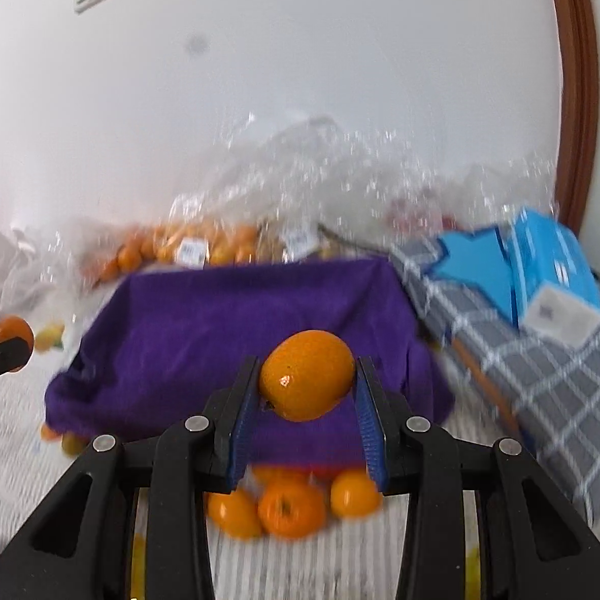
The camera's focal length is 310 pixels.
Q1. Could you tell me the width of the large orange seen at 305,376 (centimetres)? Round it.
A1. Around 3 cm, I'd say.

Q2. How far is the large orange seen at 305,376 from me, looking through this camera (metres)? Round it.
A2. I'd say 0.10 m.

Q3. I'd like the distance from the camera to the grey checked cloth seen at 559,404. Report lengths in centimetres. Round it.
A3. It's roughly 17 cm from the lens.

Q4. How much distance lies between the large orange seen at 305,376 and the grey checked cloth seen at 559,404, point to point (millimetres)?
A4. My estimate is 216 mm.

